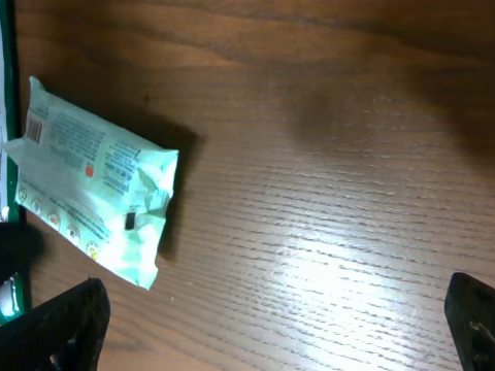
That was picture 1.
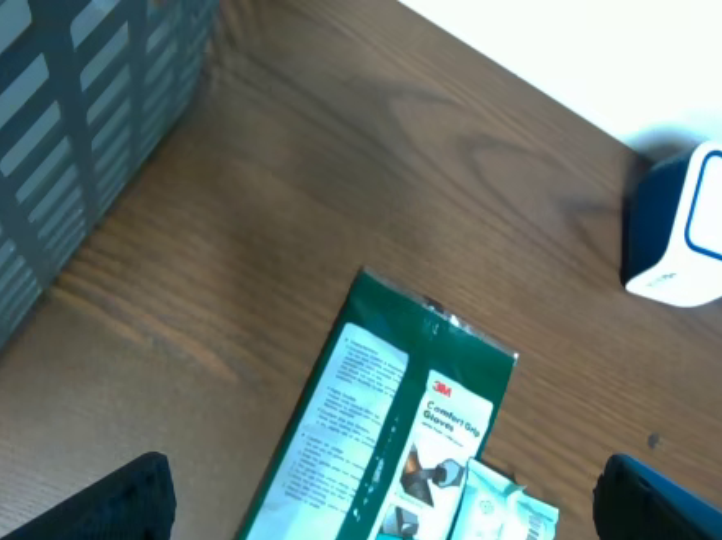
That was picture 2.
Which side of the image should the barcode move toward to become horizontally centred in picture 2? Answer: Left.
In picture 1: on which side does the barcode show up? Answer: Left.
